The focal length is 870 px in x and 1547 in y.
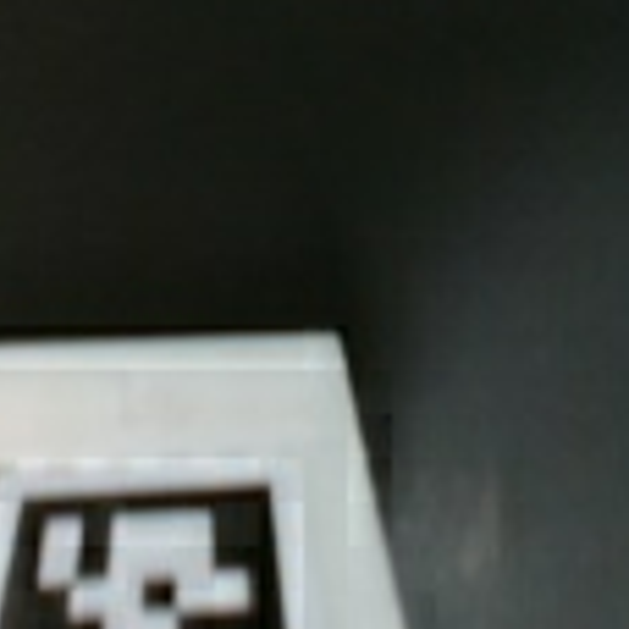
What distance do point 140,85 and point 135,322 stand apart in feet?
0.047

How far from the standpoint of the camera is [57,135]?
0.086 meters

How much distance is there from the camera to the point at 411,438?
0.098 meters

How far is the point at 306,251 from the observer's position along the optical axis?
0.301 feet

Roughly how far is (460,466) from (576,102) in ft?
0.083

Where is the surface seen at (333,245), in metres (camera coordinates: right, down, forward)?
(0.002, -0.004, 0.092)

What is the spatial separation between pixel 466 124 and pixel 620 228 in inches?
0.72

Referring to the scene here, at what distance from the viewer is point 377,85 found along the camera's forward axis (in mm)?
89

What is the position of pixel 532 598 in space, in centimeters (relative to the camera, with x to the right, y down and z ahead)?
(2.5, 1.8, 10.4)

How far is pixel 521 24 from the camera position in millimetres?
90

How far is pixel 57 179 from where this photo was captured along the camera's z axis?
0.284 feet

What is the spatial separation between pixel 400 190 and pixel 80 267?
0.111 feet

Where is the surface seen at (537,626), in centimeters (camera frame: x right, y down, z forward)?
(2.6, 2.0, 10.5)

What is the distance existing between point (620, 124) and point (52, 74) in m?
0.058

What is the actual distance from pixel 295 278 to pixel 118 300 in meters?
0.019

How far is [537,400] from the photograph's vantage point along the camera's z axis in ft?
0.326

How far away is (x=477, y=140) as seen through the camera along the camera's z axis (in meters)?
0.092

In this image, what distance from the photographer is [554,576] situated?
10.4 cm
